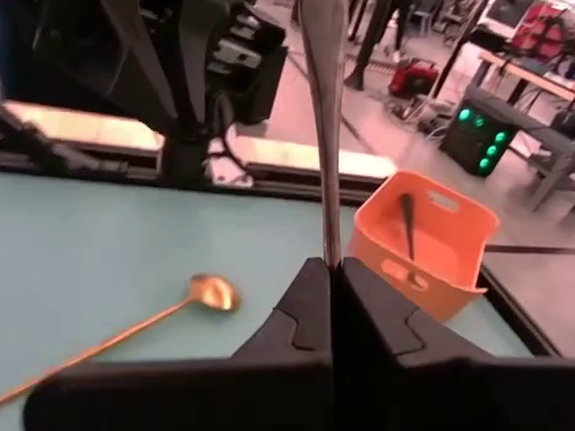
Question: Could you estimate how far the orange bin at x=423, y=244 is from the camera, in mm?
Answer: 537 millimeters

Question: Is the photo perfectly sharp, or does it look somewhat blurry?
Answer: Somewhat blurry

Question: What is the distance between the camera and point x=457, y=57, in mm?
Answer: 3602 millimeters

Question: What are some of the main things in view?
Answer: Gripper fingers, a spoon, a plastic bin, a table, robot parts

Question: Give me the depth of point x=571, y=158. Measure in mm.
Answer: 2558 millimeters

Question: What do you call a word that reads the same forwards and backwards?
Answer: A palindrome

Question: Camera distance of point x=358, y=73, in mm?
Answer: 3863 millimeters

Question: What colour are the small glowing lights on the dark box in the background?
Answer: The small glowing lights are green.

